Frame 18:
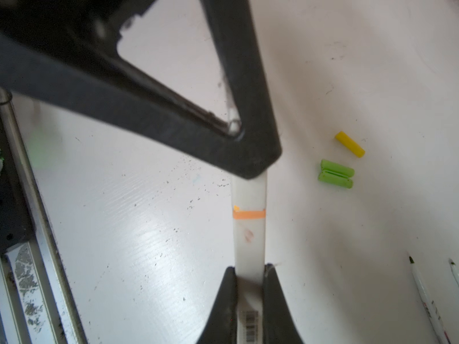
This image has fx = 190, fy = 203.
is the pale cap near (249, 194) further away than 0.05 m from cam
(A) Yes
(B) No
A
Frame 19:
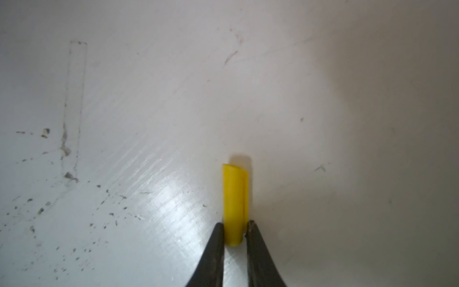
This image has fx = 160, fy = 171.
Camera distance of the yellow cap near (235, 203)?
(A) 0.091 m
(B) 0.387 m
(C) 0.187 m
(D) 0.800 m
A
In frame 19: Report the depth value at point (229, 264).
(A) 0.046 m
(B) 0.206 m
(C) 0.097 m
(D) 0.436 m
C
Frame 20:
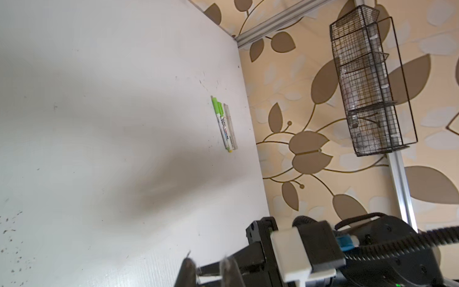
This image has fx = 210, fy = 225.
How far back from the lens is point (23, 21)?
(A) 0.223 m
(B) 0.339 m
A
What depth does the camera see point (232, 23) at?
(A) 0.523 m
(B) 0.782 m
B
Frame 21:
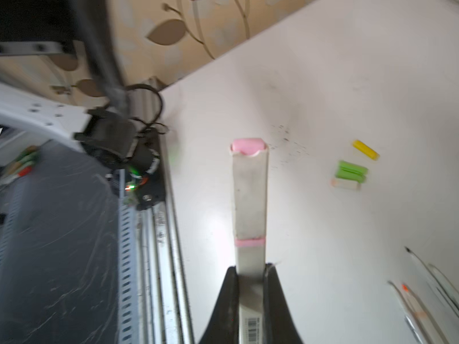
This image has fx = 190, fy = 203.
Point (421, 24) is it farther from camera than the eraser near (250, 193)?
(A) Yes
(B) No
A
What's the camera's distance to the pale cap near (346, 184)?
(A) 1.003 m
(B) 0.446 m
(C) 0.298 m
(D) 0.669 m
C
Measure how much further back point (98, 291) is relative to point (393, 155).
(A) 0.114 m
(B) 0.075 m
A
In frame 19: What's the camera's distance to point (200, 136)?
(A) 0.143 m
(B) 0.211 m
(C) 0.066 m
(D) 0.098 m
D
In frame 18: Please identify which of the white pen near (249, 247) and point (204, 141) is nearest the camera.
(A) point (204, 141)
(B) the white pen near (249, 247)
A
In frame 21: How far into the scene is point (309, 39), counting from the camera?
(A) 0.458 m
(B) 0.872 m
A
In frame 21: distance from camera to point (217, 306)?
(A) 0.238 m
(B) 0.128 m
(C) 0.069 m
C
